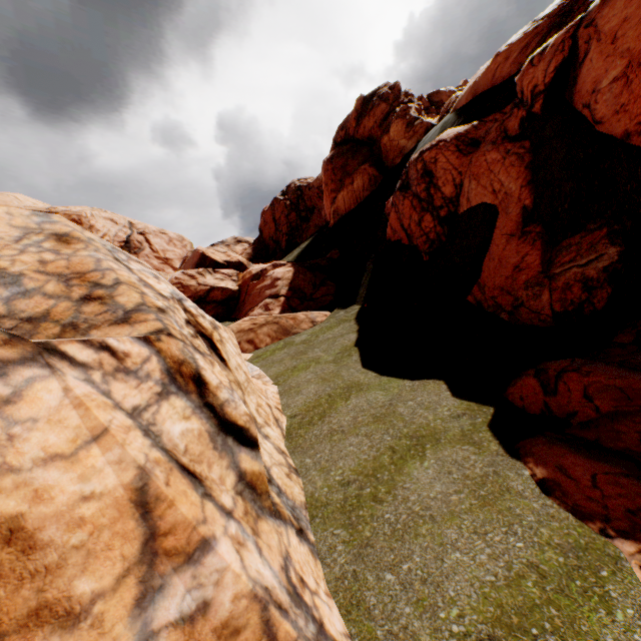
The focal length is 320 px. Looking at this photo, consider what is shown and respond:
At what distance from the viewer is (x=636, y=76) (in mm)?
7719

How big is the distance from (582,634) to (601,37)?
42.6 feet

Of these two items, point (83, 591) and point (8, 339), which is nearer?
point (83, 591)

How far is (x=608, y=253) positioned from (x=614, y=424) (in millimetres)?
4881

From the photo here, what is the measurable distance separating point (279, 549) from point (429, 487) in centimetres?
294

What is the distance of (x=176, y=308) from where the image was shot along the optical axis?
632 cm

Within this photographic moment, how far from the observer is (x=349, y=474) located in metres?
6.57

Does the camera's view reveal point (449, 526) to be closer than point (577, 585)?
No

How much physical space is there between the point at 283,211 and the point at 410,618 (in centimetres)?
4982

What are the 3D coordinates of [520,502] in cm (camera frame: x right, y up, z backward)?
(320, -291, -512)

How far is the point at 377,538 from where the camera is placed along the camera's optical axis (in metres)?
5.12

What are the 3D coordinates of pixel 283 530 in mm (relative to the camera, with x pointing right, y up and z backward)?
(-544, -3120, -4766)

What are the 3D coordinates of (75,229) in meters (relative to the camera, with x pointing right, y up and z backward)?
(-4.78, 1.77, -6.26)

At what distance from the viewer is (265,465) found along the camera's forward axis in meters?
5.92

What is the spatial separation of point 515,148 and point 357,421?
10634mm

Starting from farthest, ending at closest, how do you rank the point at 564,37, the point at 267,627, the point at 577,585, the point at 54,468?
1. the point at 564,37
2. the point at 577,585
3. the point at 267,627
4. the point at 54,468

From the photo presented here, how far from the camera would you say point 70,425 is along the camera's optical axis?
318 centimetres

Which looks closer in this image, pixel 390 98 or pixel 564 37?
pixel 564 37

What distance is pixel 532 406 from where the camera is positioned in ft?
22.6

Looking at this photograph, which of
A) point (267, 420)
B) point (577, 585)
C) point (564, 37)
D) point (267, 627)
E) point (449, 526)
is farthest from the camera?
point (564, 37)

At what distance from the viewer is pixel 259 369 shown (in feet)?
43.0

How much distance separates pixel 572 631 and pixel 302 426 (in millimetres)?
6000

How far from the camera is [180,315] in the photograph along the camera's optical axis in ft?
20.4
